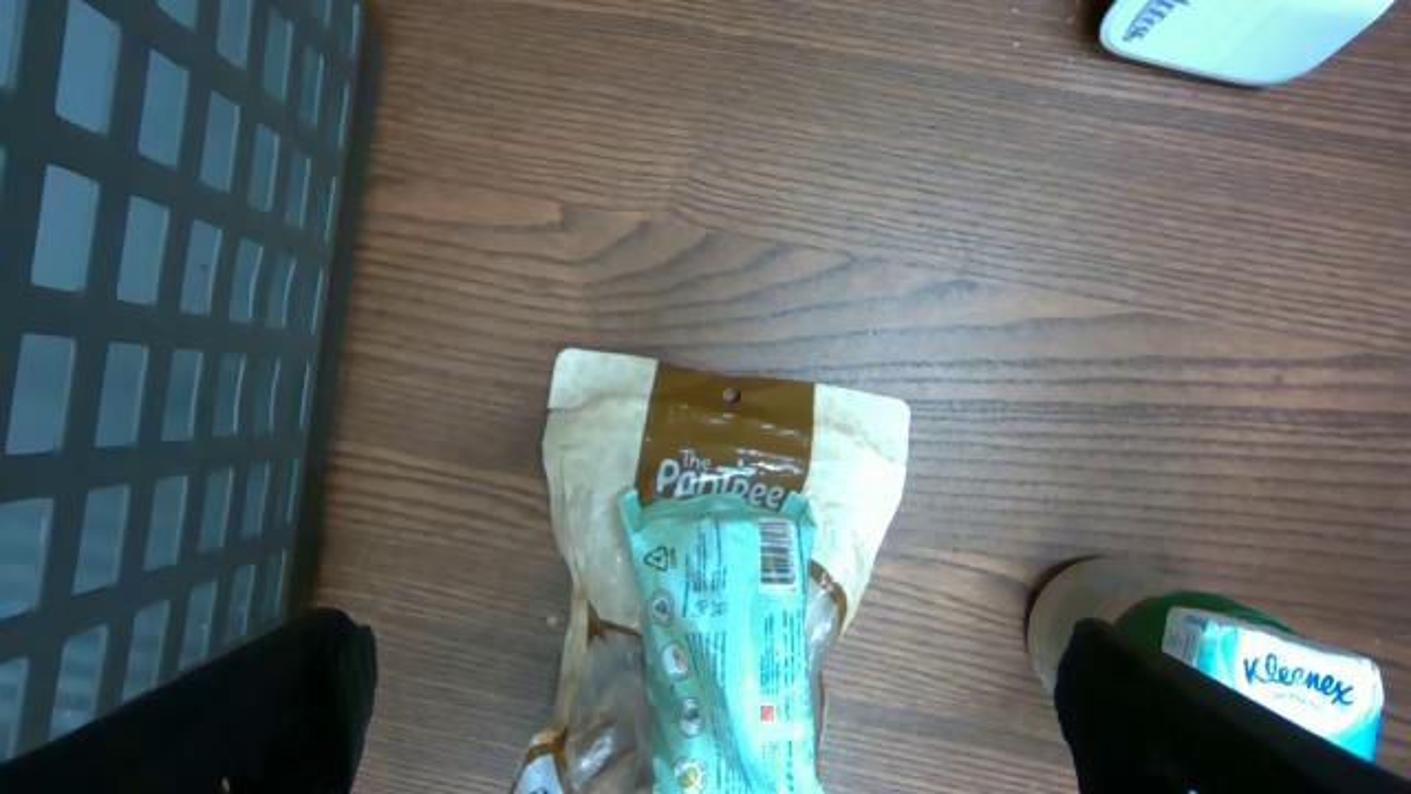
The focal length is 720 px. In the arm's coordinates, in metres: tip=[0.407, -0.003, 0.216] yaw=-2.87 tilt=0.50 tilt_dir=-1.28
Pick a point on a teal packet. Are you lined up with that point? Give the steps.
Teal packet: at (722, 552)
Spot straight below the gripper: (708, 505)
Offset right in the picture: about 0.005 m
Offset up in the picture: about -0.016 m
Picture right, in the arm's axes = (cos(yaw), sin(yaw)) = (cos(-2.87), sin(-2.87)) = (-0.963, -0.268)
Picture up, in the arm's axes = (-sin(yaw), cos(yaw)) = (0.268, -0.963)
Move = offset right * picture right + offset up * picture up = 0.005 * (-0.963, -0.268) + (-0.016) * (0.268, -0.963) = (-0.009, 0.014) m
Target = tip + move = (0.407, -0.003) + (-0.009, 0.014) = (0.398, 0.011) m
Distance to move = sqrt((-0.009)^2 + 0.014^2) = 0.017 m
Lined up (within 0.02 m)? 0.017 < 0.02, so yes
